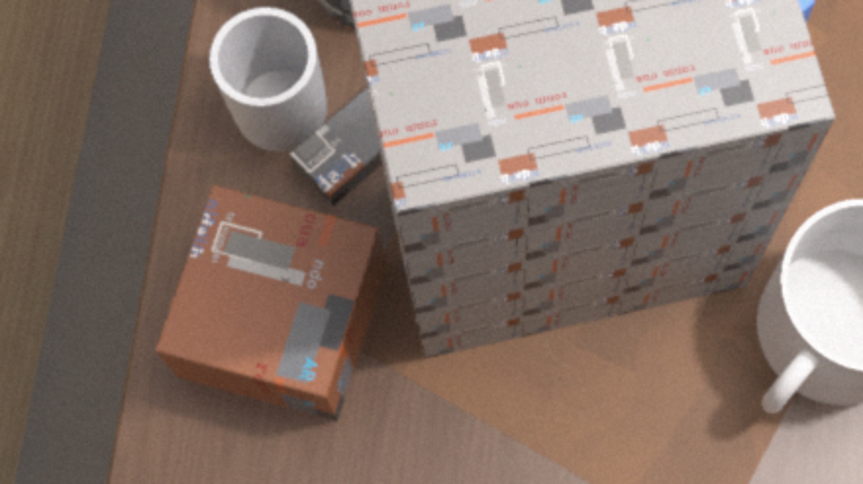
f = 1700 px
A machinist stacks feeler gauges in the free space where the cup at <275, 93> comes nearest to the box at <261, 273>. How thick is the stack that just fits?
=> 42 mm
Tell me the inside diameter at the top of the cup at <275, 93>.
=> 46 mm
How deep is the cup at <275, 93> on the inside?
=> 71 mm
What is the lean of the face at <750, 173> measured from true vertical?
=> 0 degrees
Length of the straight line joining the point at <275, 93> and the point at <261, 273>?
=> 133 mm
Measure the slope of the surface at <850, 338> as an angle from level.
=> 0 degrees
